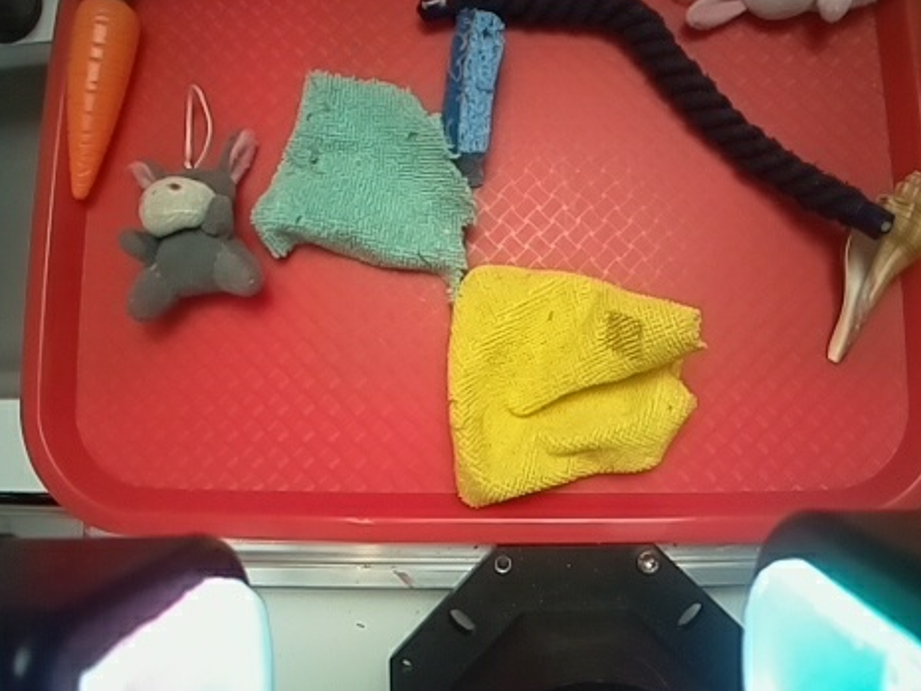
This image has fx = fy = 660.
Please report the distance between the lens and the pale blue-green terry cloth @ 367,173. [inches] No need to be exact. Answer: 11 inches.
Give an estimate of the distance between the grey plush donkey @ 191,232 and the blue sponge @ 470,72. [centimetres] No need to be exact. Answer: 14 centimetres.
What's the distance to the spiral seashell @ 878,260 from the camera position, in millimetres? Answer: 275 millimetres.
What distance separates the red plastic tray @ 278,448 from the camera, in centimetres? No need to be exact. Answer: 29 centimetres.
